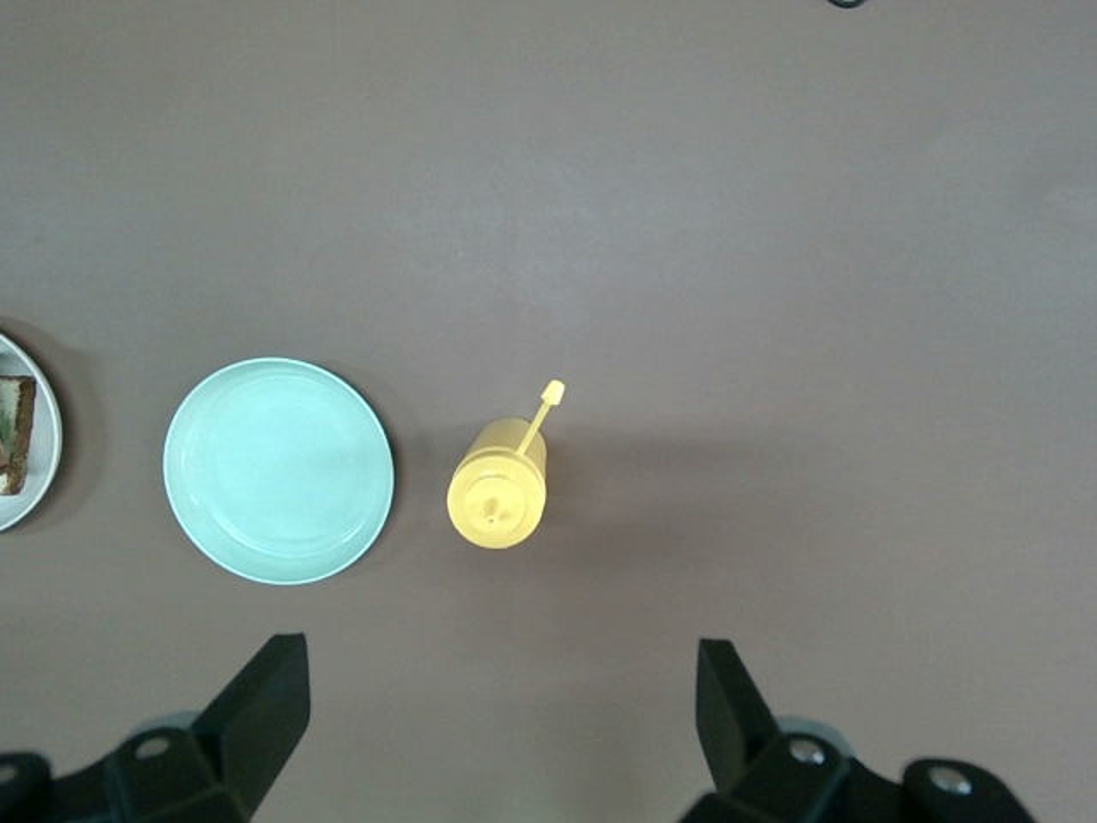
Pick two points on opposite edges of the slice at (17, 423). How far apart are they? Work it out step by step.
True size: about 10.4 cm
Opposite edges: (17, 378), (17, 492)
Apparent size = 492 - 378 = 114 px
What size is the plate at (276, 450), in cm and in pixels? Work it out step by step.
True size: about 19.7 cm
Opposite edges: (163, 471), (393, 471)
Apparent size = 393 - 163 = 230 px
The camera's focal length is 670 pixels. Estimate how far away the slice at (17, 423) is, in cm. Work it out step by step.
Distance from the camera = focal length * true size / apparent size = 670 * 10.4 / 114 = 61.1 cm
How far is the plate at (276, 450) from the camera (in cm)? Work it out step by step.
Distance from the camera = focal length * true size / apparent size = 670 * 19.7 / 230 = 57.4 cm
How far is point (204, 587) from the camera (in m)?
0.61
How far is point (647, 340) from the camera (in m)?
0.57
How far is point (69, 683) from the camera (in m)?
0.62
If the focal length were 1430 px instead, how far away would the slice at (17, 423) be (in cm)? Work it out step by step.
Distance from the camera = focal length * true size / apparent size = 1430 * 10.4 / 114 = 130.5 cm
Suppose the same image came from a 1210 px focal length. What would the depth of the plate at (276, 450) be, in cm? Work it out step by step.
Distance from the camera = focal length * true size / apparent size = 1210 * 19.7 / 230 = 103.6 cm
